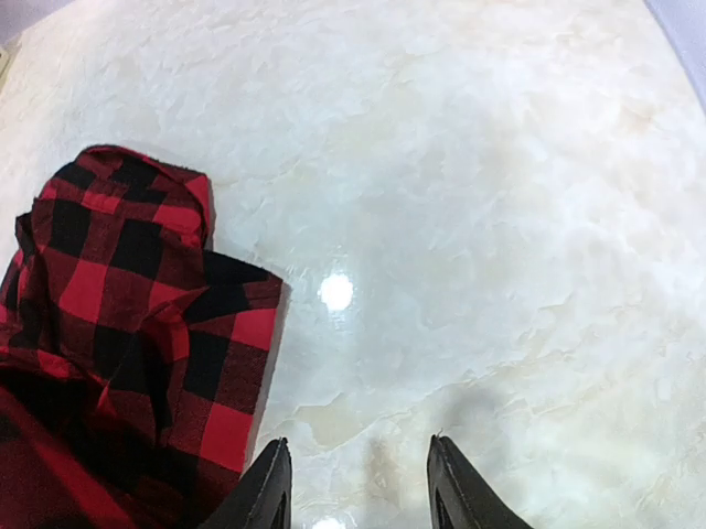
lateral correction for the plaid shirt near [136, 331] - Left
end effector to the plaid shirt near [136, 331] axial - 9.4 centimeters
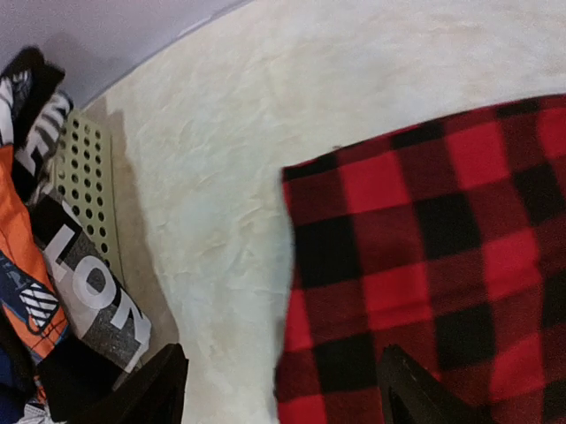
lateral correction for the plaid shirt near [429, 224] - Right
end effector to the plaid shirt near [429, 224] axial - 8.9 centimeters
